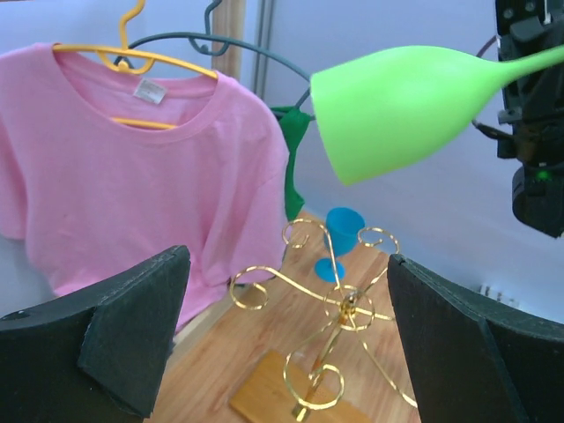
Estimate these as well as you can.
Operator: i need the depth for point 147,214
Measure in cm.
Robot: 54.8
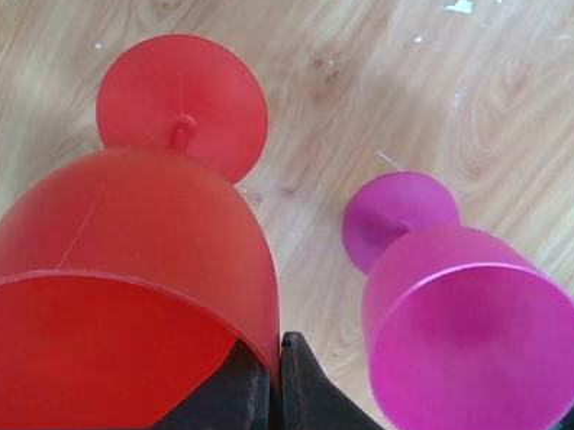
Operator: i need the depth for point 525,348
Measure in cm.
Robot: 23.6
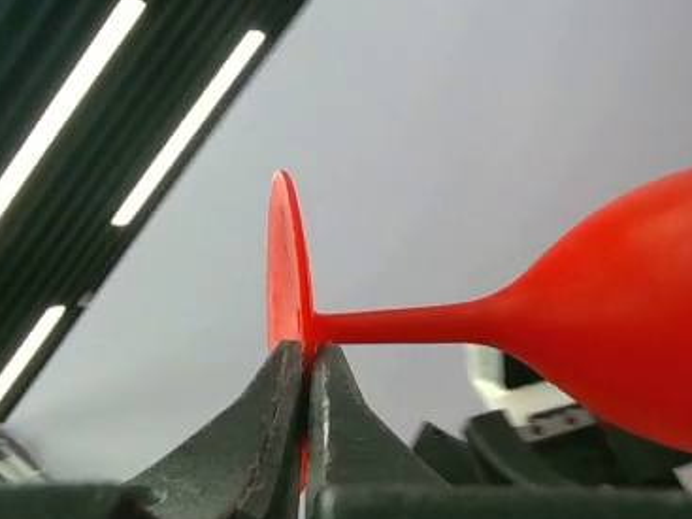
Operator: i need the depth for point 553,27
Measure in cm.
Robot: 73.7
